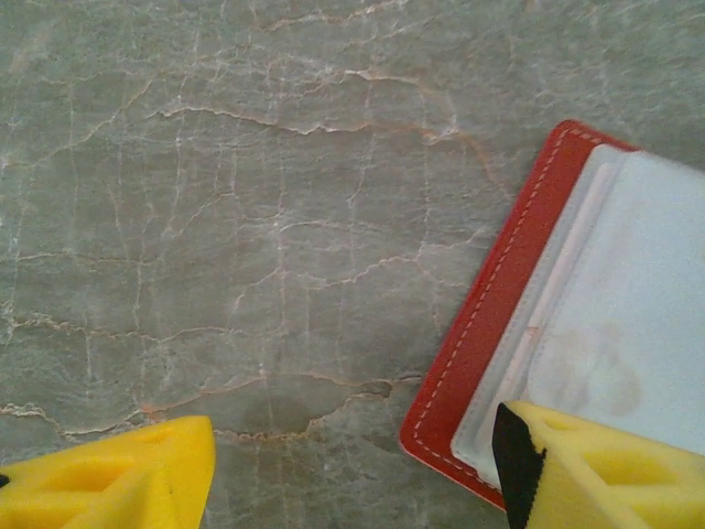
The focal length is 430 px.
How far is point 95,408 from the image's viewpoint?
5.07 inches

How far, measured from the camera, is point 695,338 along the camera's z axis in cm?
11.0

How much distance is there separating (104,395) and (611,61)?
0.613 feet

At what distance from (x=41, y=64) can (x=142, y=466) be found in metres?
0.163

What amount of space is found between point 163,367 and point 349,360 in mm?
56

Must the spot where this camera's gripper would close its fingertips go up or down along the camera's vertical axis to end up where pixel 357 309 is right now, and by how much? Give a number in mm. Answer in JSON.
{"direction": "up", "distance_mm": 22}

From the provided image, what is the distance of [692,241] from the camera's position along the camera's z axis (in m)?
0.114

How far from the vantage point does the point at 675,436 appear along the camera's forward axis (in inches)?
4.16

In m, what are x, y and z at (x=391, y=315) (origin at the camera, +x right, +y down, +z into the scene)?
(0.013, 0.014, 0.125)

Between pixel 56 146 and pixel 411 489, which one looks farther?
pixel 56 146

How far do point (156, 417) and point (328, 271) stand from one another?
0.216 feet

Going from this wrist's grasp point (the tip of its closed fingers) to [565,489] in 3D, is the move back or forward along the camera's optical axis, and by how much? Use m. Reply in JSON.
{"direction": "back", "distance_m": 0.030}

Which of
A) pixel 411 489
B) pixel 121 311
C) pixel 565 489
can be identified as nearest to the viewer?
pixel 565 489

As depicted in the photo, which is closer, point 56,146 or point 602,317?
point 602,317

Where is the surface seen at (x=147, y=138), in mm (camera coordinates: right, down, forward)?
(-69, -44, 147)

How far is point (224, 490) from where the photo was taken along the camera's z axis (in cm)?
11.9

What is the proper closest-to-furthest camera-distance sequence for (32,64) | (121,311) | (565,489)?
(565,489) < (121,311) < (32,64)

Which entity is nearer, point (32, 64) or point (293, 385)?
point (293, 385)

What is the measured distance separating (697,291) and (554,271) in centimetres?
3.5

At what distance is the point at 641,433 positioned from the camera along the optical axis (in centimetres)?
10.7

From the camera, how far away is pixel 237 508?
0.118 metres

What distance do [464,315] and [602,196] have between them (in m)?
0.053

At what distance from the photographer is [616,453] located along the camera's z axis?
0.229 ft

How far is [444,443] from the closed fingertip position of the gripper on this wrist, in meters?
0.036

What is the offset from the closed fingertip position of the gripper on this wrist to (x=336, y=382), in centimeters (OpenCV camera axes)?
(-0.4, -0.2, 2.9)

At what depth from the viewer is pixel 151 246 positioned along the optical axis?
13.8cm

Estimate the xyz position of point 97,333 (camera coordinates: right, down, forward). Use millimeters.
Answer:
(-78, 21, 134)
